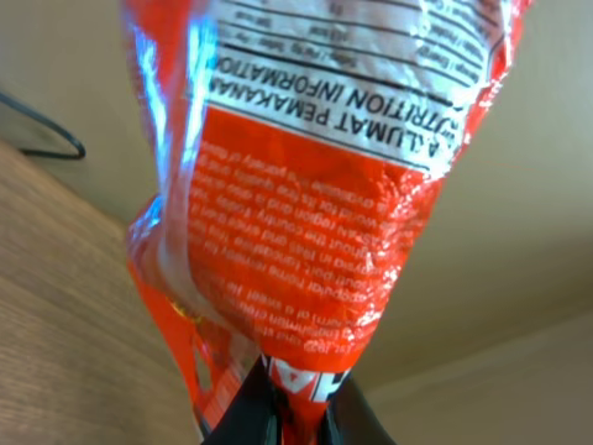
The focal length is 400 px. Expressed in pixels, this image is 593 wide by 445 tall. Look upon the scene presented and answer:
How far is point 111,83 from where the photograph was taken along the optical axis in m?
0.287

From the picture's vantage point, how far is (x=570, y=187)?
1.428ft

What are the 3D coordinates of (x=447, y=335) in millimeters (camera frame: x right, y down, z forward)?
(248, 185, 651)

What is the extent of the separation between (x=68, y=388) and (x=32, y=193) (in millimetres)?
139

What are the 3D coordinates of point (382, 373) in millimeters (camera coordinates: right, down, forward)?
(155, 274, 722)

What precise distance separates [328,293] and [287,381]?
16 mm

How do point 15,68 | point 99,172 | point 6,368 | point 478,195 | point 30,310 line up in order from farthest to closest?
1. point 478,195
2. point 99,172
3. point 15,68
4. point 30,310
5. point 6,368

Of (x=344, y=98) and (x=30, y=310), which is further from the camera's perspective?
(x=30, y=310)

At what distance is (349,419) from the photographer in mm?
62

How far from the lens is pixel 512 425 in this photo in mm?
631

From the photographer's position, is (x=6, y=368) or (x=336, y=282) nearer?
(x=336, y=282)

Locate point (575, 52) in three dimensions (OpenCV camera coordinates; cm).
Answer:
(22.4, -13.7, 31.7)

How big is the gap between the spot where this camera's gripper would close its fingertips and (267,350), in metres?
0.032

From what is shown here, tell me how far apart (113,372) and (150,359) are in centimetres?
3.9

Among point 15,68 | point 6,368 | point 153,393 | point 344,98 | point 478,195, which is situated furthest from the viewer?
point 478,195

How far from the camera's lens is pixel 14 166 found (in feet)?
0.930

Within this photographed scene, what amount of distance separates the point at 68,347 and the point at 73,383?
0.023 metres

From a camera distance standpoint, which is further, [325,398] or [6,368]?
[6,368]

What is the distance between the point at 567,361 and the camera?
25.22 inches

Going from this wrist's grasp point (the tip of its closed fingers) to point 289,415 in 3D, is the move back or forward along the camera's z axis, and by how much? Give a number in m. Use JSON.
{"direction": "back", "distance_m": 0.027}

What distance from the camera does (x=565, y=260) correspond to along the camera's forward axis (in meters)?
0.543

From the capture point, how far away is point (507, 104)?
34.5 cm

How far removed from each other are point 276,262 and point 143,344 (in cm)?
29.7

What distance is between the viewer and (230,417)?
0.063m

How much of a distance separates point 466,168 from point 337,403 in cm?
37.6

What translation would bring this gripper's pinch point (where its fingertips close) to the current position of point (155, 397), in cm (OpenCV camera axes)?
(-10.9, 10.0, 21.3)

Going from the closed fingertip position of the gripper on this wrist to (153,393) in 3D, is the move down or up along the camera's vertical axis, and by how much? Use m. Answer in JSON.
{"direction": "down", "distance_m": 0.097}
